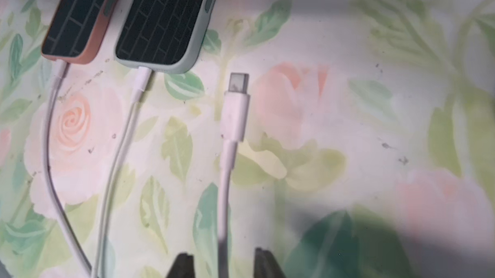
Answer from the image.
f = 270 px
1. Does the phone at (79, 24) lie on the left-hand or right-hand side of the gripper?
Left.
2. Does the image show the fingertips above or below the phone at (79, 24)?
Below.
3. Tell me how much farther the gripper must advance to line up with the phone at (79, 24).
18.5 cm.
